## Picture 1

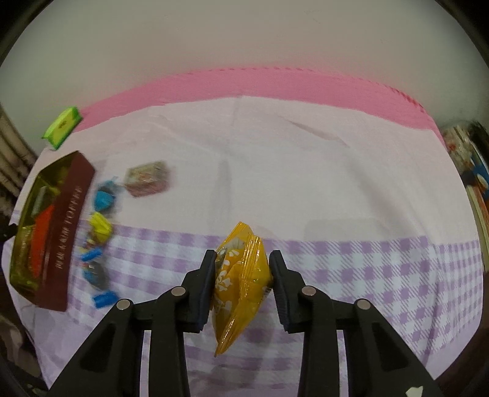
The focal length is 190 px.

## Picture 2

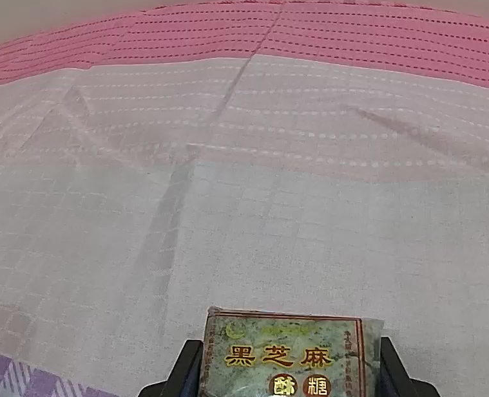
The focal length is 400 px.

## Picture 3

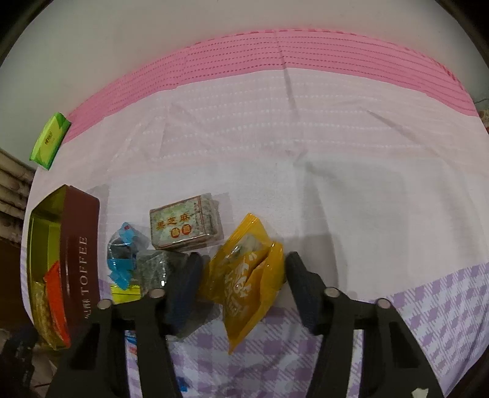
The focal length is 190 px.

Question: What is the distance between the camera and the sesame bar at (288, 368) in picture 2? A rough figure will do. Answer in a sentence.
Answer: It's roughly 95 millimetres from the lens.

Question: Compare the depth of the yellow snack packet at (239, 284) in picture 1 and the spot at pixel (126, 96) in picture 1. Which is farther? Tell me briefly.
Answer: The spot at pixel (126, 96) in picture 1, by depth.

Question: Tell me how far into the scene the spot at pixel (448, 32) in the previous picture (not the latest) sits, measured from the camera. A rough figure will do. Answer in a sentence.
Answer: The depth is 305 millimetres.

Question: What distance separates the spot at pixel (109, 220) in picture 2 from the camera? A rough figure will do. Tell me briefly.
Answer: Around 176 millimetres.

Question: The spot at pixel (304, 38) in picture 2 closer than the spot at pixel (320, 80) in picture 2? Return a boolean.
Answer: False

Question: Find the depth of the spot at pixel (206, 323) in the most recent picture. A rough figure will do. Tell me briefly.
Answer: Approximately 120 millimetres.

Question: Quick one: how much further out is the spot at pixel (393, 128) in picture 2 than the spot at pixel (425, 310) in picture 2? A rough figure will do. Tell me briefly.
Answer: 78 millimetres more distance.

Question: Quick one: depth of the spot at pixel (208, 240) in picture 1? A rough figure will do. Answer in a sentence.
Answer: It's about 170 millimetres away.

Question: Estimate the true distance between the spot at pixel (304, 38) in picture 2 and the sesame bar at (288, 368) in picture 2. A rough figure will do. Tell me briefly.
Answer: 277 millimetres

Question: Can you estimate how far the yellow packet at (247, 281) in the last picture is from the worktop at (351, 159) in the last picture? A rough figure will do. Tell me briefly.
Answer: Best guess: 124 millimetres.

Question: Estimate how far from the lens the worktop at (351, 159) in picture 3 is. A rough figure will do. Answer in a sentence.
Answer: The depth is 134 millimetres.

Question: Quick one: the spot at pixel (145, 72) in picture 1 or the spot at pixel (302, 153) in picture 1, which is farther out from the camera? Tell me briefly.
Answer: Farther: the spot at pixel (145, 72) in picture 1

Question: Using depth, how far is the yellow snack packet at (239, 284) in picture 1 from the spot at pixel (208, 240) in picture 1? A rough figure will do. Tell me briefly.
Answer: Close to 88 millimetres.

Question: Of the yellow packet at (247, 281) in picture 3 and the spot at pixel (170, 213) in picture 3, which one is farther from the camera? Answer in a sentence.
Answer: It's the spot at pixel (170, 213) in picture 3.

